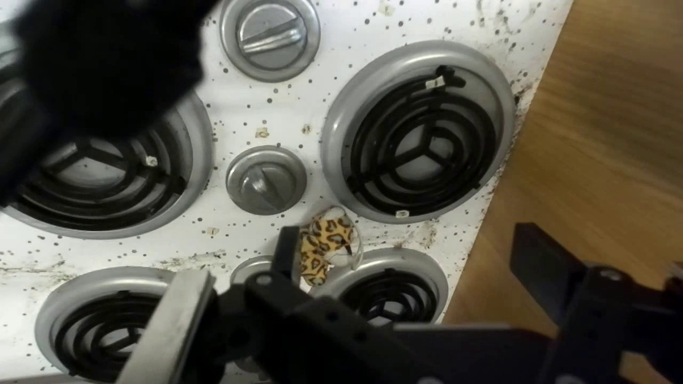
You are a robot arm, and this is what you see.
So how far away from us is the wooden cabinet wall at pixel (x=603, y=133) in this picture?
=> roughly 21.6 cm
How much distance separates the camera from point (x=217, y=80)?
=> roughly 21.5 cm
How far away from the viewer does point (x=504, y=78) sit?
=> roughly 24.1 cm
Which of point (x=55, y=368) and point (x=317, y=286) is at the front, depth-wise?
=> point (x=317, y=286)
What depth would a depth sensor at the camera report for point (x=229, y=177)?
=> roughly 24.7 cm
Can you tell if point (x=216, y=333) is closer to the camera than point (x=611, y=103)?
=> yes
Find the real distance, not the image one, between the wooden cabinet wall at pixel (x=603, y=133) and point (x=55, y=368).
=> roughly 42.6 cm
